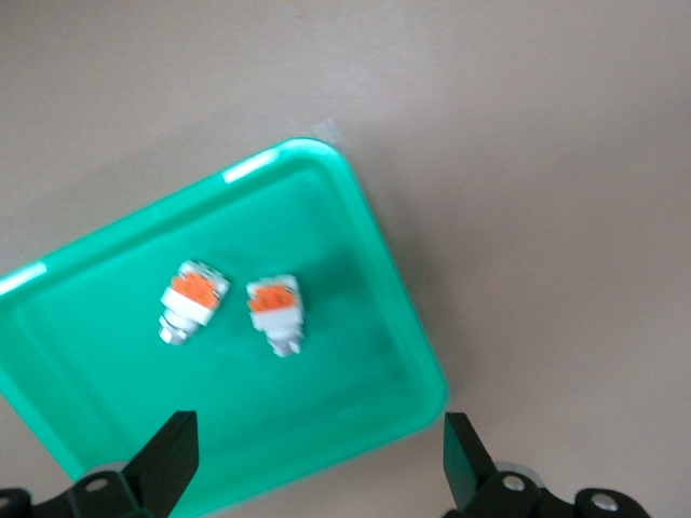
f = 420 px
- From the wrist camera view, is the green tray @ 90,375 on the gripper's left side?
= Yes.
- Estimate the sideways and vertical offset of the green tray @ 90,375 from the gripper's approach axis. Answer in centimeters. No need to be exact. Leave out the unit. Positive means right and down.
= -22, 5
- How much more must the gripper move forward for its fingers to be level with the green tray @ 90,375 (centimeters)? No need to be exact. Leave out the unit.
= 19
